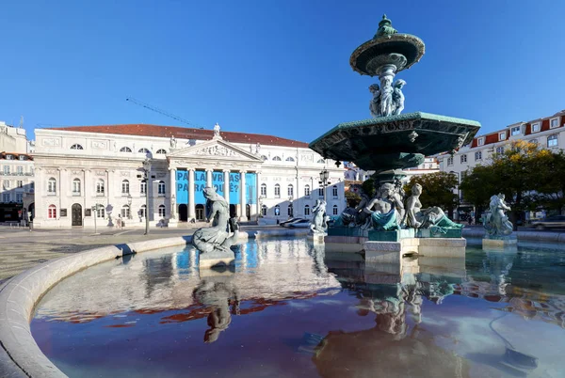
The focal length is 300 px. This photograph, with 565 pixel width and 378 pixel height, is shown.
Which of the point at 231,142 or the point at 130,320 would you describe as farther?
the point at 231,142

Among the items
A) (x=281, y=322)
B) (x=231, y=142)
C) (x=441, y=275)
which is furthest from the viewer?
(x=231, y=142)

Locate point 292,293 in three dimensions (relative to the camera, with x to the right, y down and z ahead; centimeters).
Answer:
(17, 183, 527)

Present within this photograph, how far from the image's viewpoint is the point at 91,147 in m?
50.6

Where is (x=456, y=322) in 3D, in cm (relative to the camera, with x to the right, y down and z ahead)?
(220, 170, 383)

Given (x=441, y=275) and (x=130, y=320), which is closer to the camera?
(x=130, y=320)

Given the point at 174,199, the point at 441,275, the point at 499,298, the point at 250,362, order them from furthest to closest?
the point at 174,199 → the point at 441,275 → the point at 499,298 → the point at 250,362

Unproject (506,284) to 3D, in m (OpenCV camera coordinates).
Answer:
(4.22, 1.81, 5.71)

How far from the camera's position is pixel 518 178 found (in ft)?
81.8

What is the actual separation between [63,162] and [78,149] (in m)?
3.05

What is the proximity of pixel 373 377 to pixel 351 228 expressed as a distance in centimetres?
816

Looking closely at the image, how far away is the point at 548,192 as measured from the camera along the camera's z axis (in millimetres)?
25344

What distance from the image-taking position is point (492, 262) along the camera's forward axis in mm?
8188

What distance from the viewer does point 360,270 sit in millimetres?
7238

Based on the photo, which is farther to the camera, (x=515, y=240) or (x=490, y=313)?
(x=515, y=240)

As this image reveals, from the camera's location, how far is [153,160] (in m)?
53.6

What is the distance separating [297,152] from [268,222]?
65.4ft

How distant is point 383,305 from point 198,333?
269 cm

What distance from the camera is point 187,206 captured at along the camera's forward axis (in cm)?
5462

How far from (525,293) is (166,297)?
6052 mm

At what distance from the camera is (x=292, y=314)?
166 inches

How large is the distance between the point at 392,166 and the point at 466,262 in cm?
373

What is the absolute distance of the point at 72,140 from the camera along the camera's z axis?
49438 mm
